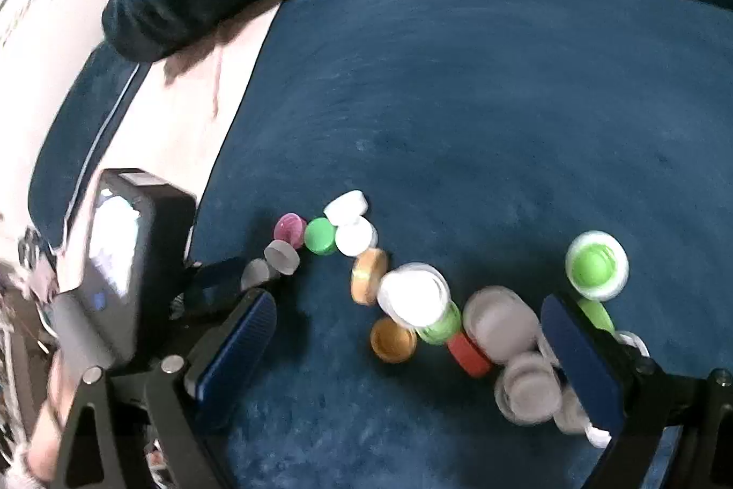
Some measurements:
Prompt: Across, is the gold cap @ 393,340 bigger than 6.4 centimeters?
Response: No.

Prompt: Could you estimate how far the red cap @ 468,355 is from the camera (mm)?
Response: 182 millimeters.

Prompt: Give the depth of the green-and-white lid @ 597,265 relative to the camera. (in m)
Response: 0.178 meters.

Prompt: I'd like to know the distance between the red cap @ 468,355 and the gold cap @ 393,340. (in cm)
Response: 5.0 centimeters.

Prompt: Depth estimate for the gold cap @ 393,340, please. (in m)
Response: 0.203 meters.

